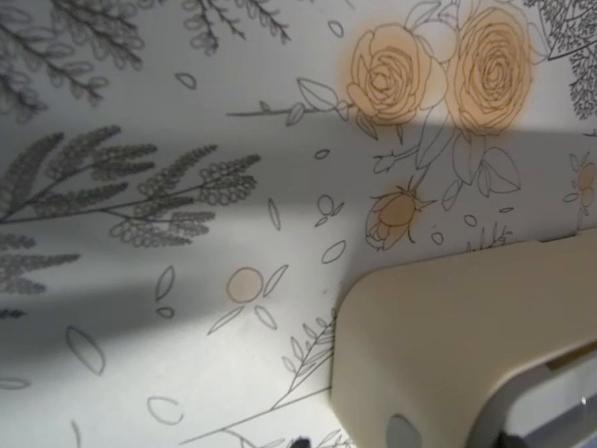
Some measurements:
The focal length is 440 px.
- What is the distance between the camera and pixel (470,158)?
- 0.142 metres.
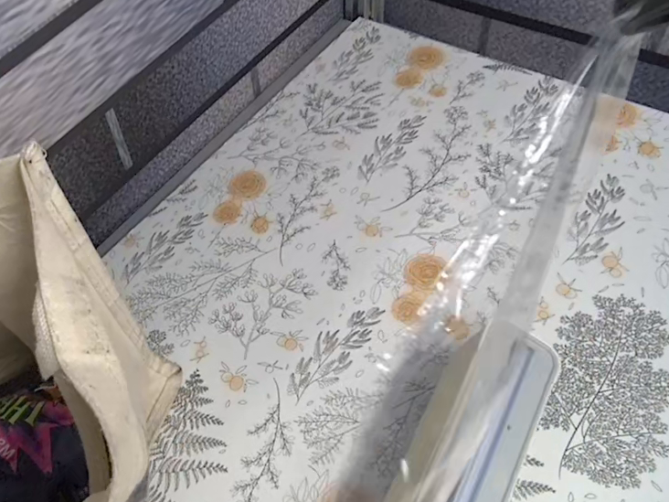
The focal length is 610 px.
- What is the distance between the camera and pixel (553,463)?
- 0.489 metres.
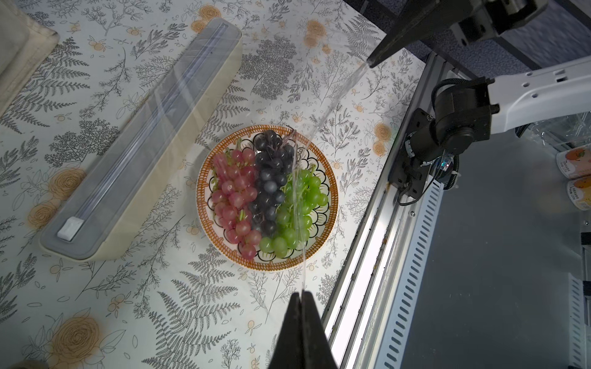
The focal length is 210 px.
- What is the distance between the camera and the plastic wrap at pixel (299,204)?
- 0.303 metres.
